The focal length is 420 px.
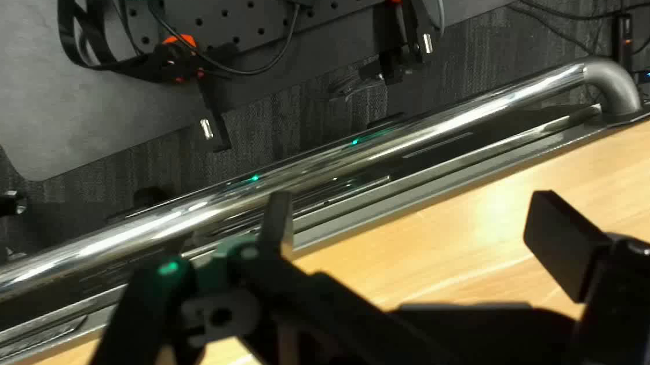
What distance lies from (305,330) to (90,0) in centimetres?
39.1

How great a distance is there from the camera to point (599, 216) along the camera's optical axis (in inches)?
14.00

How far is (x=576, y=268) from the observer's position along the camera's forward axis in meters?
0.123

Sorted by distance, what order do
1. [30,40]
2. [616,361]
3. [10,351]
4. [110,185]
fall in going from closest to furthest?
[616,361] → [10,351] → [30,40] → [110,185]

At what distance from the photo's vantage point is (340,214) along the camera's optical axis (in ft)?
1.165

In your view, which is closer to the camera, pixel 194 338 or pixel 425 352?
pixel 425 352

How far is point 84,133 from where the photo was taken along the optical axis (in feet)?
1.319

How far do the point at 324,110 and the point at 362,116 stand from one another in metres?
0.102

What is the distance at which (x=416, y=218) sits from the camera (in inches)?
13.02

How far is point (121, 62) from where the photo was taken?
1.194 feet

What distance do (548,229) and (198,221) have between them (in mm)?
285

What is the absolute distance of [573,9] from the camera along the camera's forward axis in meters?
1.195

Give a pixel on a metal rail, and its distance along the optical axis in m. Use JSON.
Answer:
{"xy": [327, 176], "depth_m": 0.384}

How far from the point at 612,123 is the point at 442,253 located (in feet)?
0.622

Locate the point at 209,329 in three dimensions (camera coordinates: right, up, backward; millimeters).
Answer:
(-27, -35, -101)

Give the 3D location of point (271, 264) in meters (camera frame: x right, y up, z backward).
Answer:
(-0.013, -0.019, -0.100)

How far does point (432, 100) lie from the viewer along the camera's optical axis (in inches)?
45.40

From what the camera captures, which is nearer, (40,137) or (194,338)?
(194,338)
